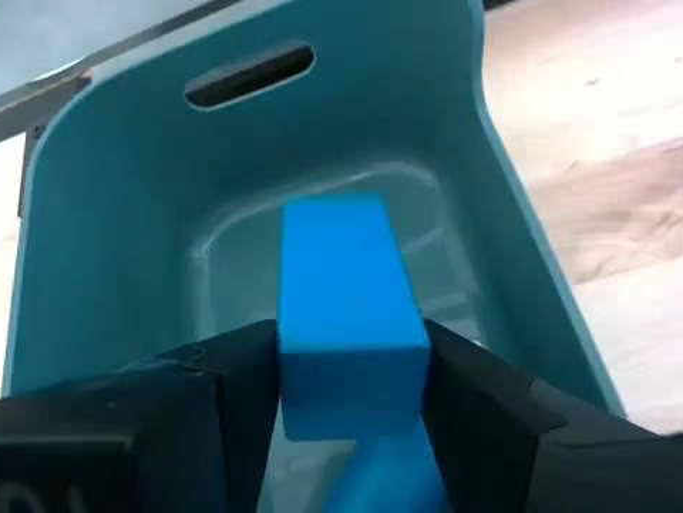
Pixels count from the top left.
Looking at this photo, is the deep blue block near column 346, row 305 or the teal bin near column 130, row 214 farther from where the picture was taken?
The teal bin.
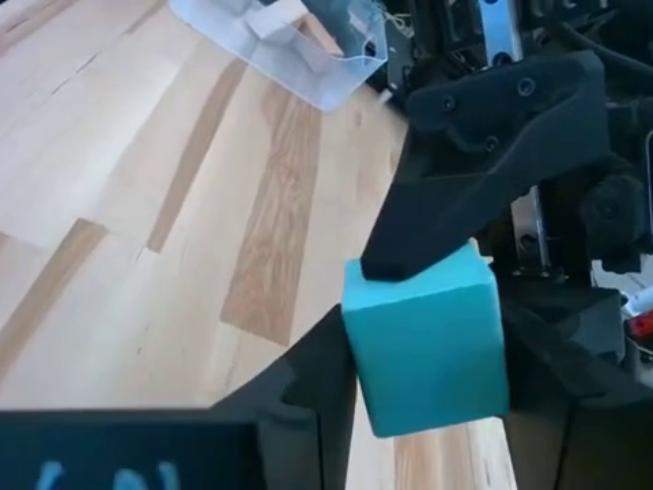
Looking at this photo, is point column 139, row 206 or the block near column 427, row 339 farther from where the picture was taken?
Point column 139, row 206.
